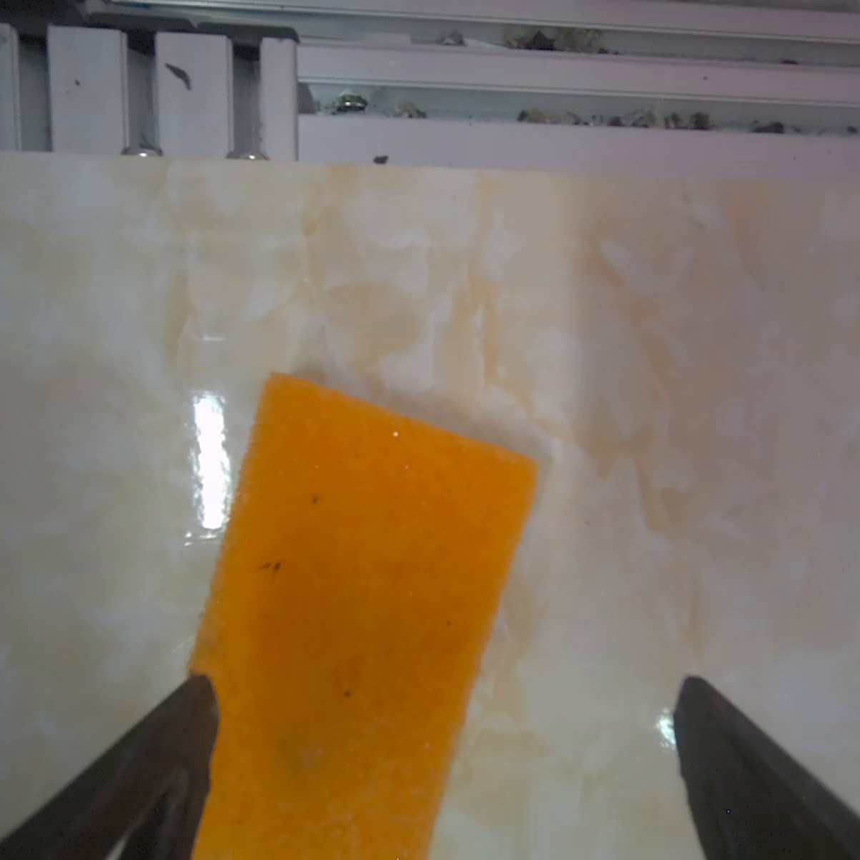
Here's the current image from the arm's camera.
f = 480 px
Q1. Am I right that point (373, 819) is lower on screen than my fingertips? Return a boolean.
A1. True

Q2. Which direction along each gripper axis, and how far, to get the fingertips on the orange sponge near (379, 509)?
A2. 1.3 cm to the left; 2.1 cm up; 3.3 cm forward

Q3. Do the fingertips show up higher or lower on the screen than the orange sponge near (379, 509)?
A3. Lower

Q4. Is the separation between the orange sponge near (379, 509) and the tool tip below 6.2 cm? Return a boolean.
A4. True

